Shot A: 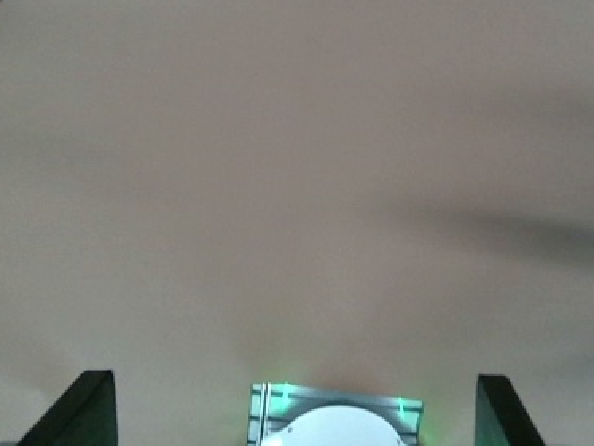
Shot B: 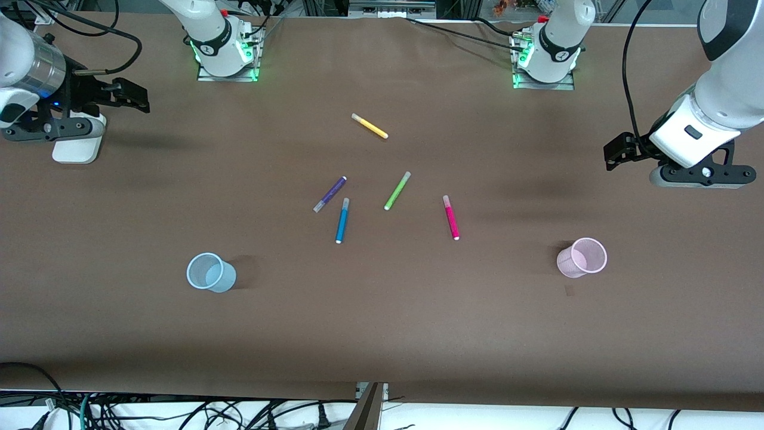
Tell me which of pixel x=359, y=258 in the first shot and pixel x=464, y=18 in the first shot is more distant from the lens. pixel x=359, y=258 in the first shot
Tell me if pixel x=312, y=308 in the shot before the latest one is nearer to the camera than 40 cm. Nope.
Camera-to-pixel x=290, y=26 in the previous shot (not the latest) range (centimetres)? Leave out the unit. 52.5
